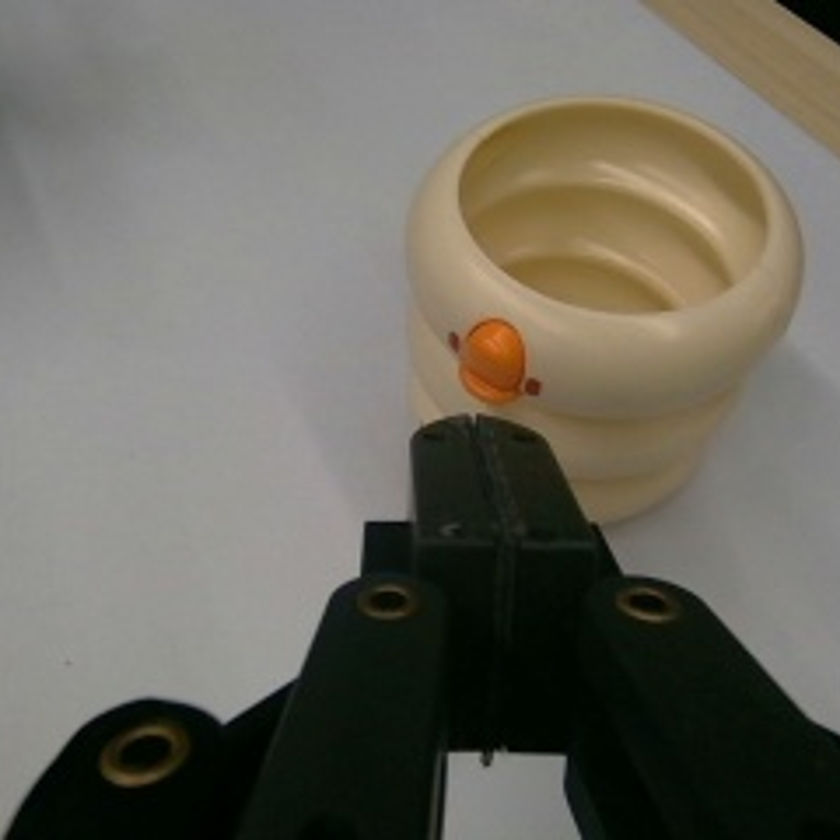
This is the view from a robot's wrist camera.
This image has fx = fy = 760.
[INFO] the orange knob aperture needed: 16 millimetres
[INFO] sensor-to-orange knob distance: 179 millimetres
